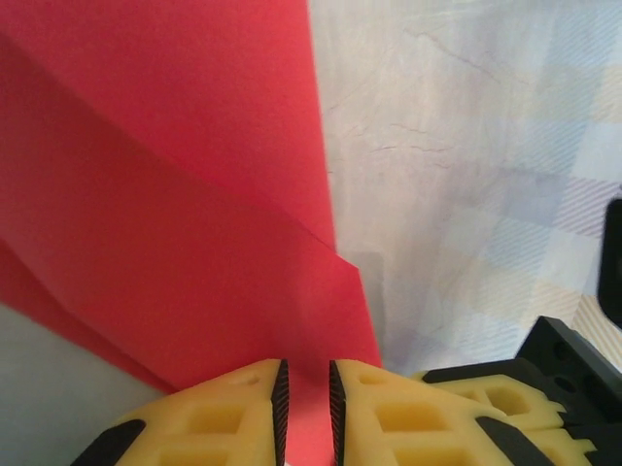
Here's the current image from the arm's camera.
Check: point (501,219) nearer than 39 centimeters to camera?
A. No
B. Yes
B
